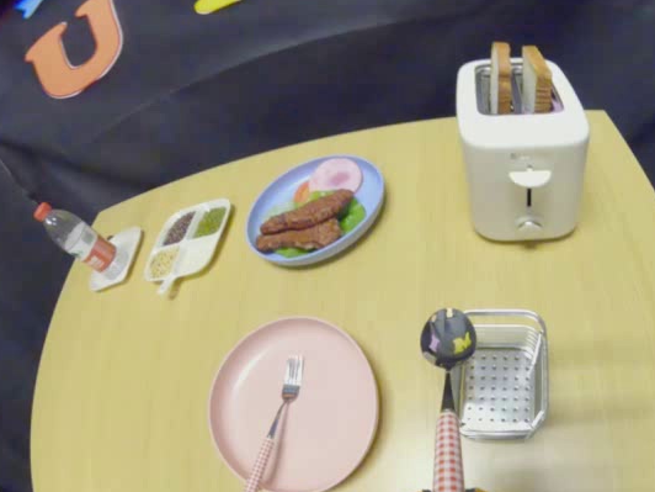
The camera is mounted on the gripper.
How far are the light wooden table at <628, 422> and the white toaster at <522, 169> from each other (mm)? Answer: 290 mm
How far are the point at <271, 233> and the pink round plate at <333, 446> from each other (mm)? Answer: 323 mm
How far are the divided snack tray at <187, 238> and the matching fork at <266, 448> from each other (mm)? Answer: 410 mm
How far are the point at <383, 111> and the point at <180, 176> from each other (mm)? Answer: 518 mm
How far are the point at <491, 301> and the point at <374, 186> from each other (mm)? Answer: 250 mm
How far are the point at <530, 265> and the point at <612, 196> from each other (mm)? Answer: 177 mm
